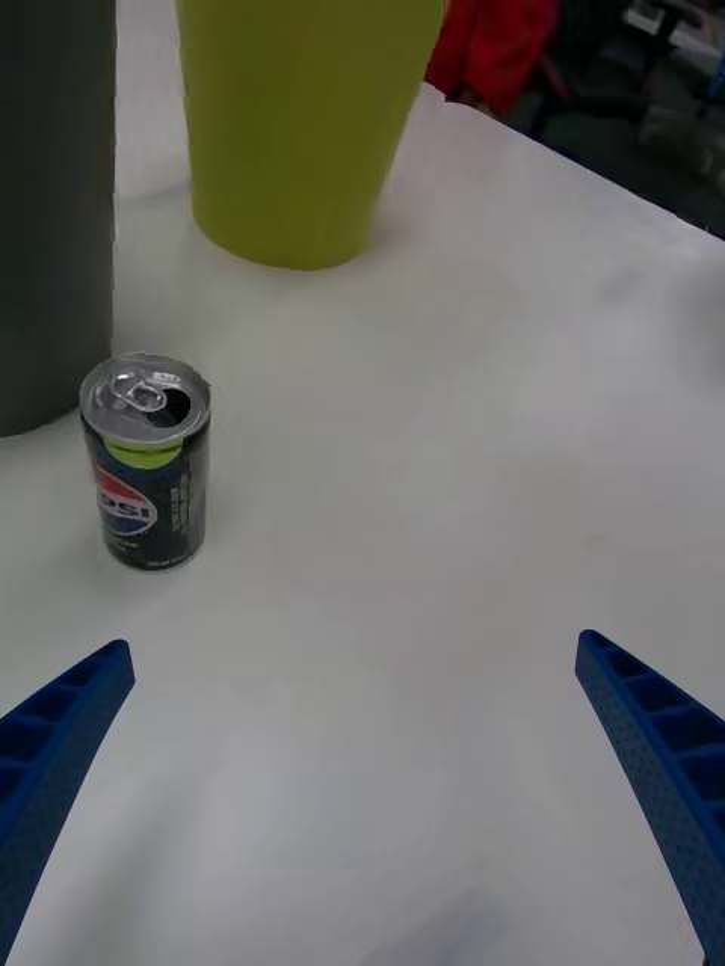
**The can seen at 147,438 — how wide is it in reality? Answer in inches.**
1.9in

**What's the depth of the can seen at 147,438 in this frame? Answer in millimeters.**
235mm

